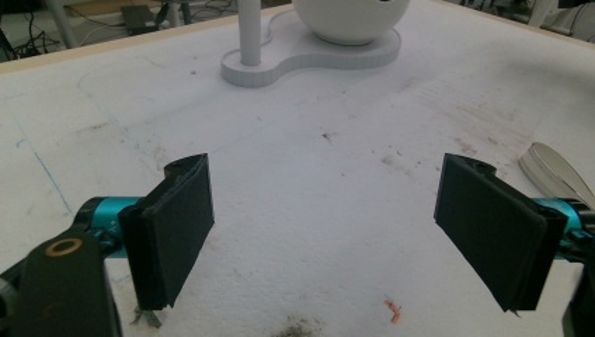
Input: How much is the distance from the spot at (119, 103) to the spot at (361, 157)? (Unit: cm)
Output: 20.6 cm
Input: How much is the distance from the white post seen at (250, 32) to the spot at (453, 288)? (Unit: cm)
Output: 25.5 cm
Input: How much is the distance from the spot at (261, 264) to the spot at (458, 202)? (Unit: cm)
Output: 10.5 cm
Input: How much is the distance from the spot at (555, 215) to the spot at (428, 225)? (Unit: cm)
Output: 12.8 cm
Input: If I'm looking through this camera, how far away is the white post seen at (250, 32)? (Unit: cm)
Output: 27.8 cm
